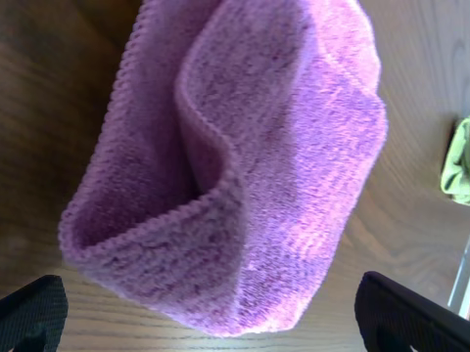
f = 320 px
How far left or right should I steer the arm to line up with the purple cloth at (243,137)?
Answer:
0.6 inches right.
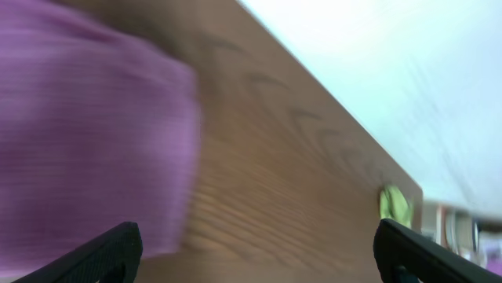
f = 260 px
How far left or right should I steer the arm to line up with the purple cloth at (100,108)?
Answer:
5.6 inches left.
